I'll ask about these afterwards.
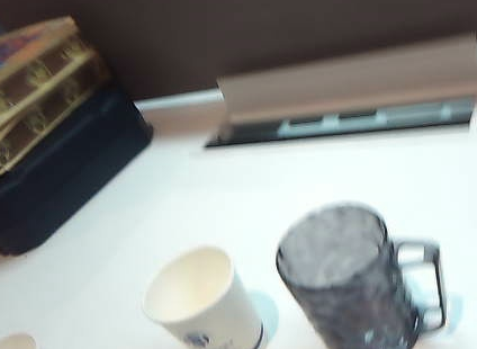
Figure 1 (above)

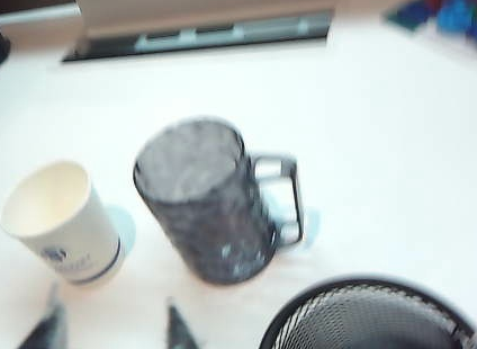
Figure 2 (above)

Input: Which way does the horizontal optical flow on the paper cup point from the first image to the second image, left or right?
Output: left
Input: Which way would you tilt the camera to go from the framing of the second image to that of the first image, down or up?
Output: up
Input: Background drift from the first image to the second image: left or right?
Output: left
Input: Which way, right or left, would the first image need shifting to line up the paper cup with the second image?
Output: left
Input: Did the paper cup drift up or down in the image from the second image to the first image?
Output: down
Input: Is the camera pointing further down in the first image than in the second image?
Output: no
